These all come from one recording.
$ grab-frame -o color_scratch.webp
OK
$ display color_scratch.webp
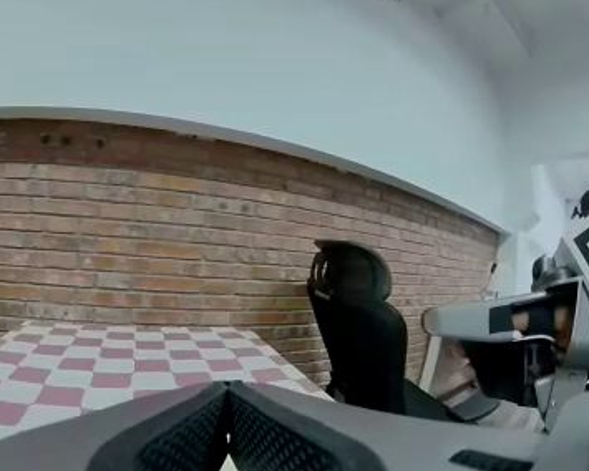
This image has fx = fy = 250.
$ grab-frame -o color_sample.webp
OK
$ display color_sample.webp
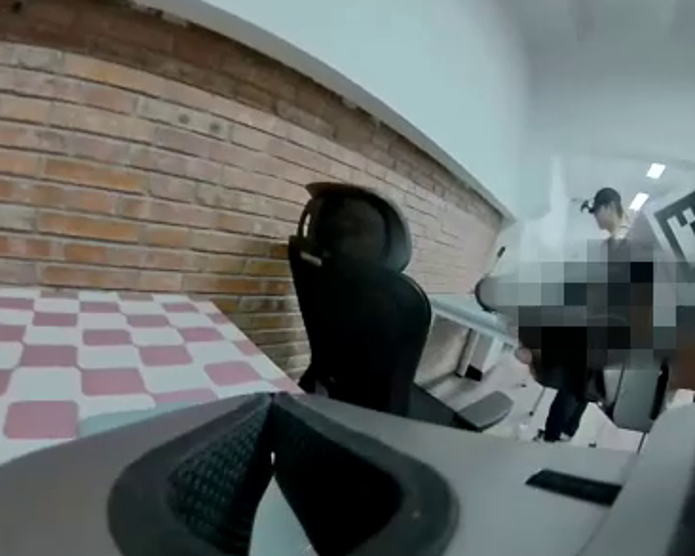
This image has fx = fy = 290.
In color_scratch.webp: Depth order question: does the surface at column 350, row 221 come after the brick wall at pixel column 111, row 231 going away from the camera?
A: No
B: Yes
B
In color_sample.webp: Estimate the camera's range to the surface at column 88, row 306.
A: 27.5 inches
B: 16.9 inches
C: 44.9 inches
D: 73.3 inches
B
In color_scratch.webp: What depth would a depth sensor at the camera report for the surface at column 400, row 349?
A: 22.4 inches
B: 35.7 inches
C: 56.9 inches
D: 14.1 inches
A
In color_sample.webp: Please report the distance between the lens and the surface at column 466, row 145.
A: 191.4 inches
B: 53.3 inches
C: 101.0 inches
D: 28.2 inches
B
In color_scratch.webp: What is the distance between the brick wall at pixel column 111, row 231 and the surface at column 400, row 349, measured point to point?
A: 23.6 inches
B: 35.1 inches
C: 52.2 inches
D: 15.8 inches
B
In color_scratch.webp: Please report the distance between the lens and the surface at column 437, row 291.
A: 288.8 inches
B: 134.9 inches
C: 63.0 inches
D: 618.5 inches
C
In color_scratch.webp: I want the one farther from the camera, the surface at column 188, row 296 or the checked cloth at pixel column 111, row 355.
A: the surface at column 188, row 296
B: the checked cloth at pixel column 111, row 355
A
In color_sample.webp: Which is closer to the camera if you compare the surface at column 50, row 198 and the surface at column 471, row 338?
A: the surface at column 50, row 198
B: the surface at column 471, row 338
A
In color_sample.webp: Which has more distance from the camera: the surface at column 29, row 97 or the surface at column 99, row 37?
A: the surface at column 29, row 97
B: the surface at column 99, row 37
B
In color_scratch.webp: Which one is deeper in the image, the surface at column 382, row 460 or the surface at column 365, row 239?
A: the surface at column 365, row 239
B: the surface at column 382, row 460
A
